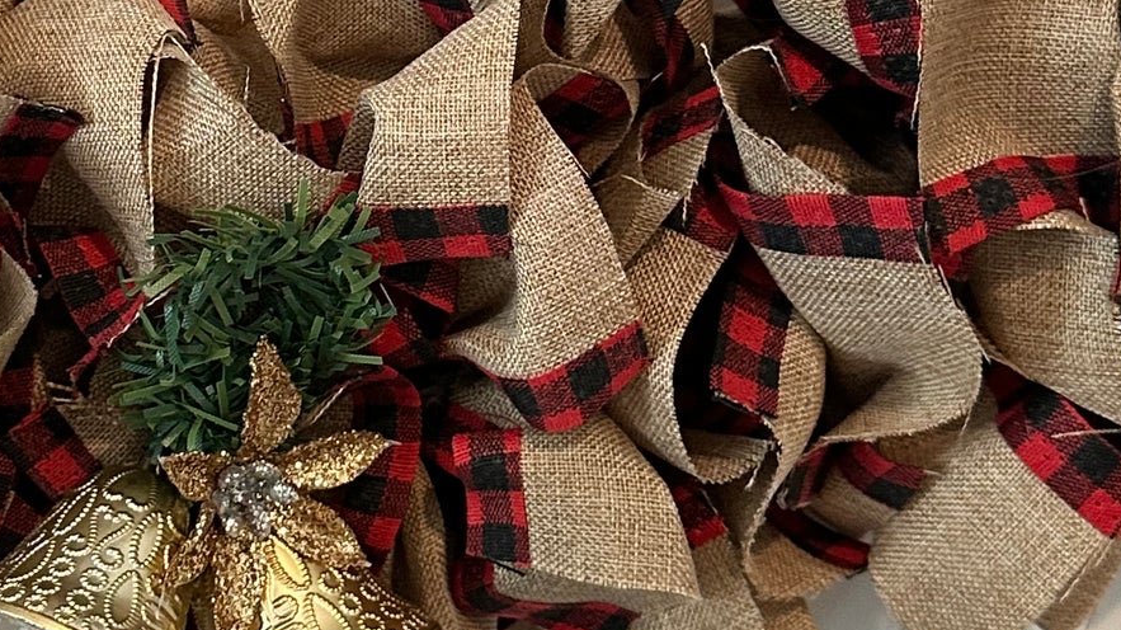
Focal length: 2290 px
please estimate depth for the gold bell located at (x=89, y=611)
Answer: Around 20.5 in.
